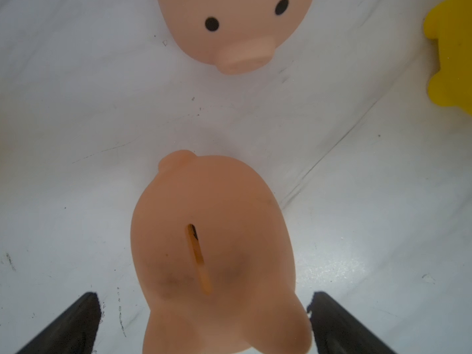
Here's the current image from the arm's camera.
Operator: How far left/right must the TCP travel to sit in line with the pink piggy bank near (229, 25)?
Robot: right 1.2 centimeters
Operator: How far is the pink piggy bank near (229, 25) beyond where the jaws currently end, along the gripper axis?
Robot: around 7.7 centimeters
